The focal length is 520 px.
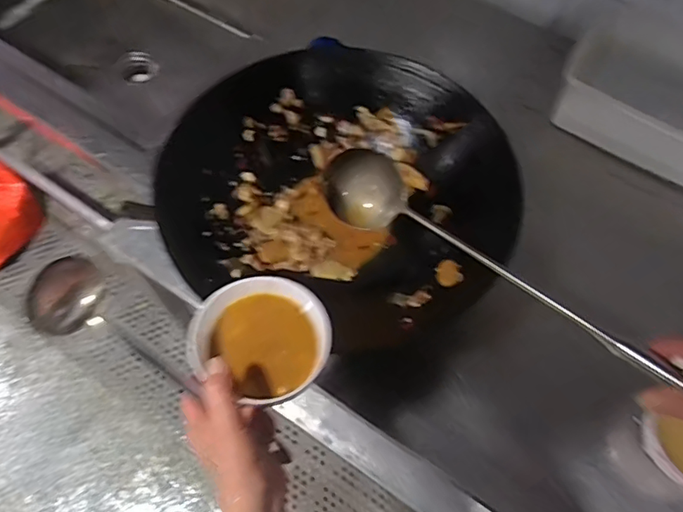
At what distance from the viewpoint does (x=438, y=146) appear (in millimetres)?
708

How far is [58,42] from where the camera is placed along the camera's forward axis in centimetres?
113.7

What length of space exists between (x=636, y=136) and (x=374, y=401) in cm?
51.3

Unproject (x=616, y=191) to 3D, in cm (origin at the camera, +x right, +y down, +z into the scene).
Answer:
(39.9, -9.4, 76.0)

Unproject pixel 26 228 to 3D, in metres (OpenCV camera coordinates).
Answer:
(-0.791, -0.068, 1.303)

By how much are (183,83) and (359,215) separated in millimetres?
798

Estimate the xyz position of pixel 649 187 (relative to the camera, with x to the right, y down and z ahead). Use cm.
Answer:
(43.7, -9.7, 74.3)

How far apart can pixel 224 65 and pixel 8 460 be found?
1001 millimetres

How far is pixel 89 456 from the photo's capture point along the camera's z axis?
1.17 meters

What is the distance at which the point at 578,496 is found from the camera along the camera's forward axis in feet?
1.91

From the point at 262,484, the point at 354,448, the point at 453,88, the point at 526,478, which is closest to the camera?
the point at 262,484

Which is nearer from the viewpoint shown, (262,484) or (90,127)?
(262,484)

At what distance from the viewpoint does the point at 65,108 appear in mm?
781

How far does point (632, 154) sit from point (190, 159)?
617mm

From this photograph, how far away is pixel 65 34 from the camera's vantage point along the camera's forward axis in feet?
3.72

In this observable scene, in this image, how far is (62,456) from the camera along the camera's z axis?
1.16 metres

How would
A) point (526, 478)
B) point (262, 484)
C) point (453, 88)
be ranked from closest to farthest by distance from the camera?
point (262, 484) → point (526, 478) → point (453, 88)

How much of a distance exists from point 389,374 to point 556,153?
432 millimetres

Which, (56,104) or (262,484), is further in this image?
(56,104)

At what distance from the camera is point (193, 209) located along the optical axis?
0.65 meters

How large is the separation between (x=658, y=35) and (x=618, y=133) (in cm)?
17.7

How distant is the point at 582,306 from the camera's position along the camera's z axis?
0.63 meters

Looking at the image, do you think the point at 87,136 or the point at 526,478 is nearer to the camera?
the point at 526,478
